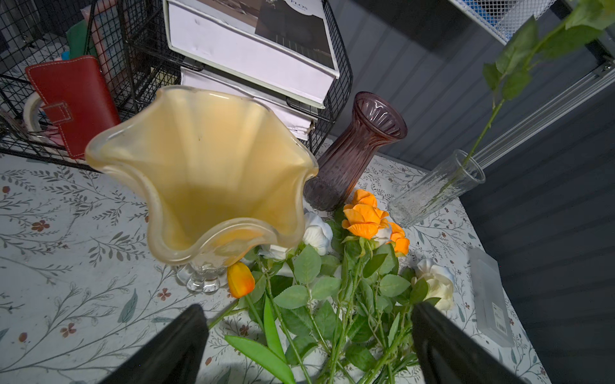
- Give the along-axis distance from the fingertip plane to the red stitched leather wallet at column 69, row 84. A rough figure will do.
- 9 in
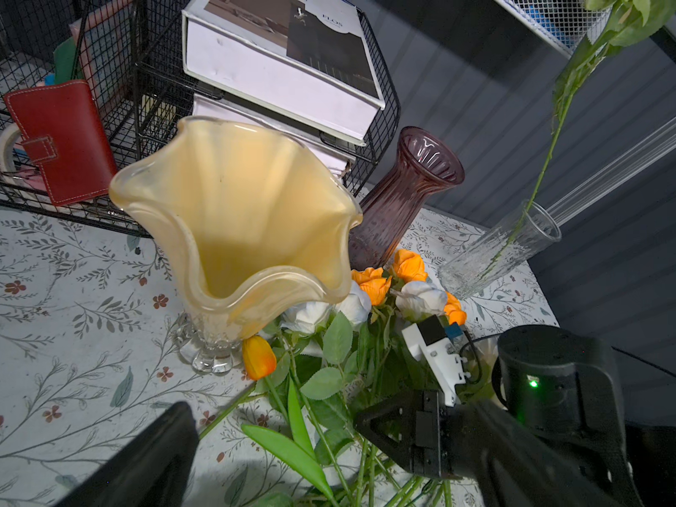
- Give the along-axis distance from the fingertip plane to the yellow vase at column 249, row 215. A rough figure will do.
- 7 in
